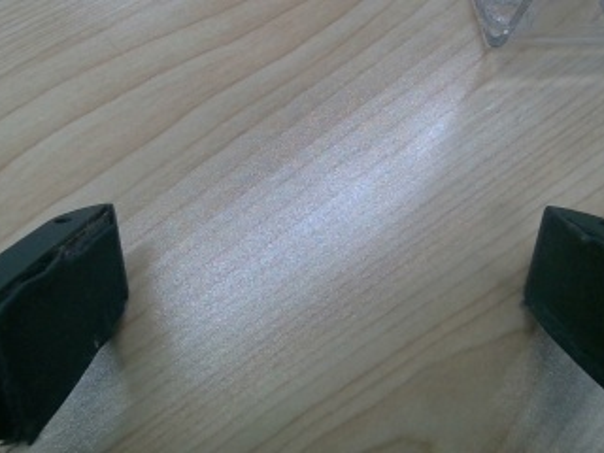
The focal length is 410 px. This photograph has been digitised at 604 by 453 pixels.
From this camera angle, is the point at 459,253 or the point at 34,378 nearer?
the point at 34,378

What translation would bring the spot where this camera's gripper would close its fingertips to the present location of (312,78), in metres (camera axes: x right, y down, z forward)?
(-0.006, -0.051, 0.006)

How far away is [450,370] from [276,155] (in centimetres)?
6.8

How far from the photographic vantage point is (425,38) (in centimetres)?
12.6

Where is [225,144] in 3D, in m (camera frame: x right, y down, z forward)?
(-0.021, -0.022, 0.111)

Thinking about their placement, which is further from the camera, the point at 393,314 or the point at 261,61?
the point at 261,61

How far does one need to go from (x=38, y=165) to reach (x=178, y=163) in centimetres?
3.7

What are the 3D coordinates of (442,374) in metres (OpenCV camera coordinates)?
(0.031, 0.033, 0.091)

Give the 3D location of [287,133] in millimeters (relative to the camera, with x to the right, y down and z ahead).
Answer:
(-4, -26, 113)

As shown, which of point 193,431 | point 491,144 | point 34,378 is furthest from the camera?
point 491,144

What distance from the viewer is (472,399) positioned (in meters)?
0.090

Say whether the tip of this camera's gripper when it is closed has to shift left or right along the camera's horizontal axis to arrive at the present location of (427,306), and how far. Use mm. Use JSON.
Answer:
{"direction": "right", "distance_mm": 21}

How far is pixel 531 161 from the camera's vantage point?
111 mm

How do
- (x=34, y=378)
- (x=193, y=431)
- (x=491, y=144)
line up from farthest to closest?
(x=491, y=144) → (x=193, y=431) → (x=34, y=378)

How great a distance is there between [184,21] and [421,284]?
10.5 centimetres

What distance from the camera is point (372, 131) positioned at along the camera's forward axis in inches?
4.47

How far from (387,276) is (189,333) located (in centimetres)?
4.8

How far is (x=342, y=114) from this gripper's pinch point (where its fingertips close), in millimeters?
39

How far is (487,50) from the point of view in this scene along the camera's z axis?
125 millimetres

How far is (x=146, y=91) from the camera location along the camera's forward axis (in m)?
0.117

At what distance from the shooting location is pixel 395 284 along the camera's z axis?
0.099 metres

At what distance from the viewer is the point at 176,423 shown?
3.42 inches

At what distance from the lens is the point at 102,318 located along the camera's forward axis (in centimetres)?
7.8

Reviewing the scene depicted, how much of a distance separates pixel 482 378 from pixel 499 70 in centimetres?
8.8

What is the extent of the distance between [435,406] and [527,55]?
10.6 cm

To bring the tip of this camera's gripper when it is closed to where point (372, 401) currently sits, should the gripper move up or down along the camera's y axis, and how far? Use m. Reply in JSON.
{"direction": "down", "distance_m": 0.031}

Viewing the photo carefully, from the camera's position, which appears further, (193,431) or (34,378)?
(193,431)
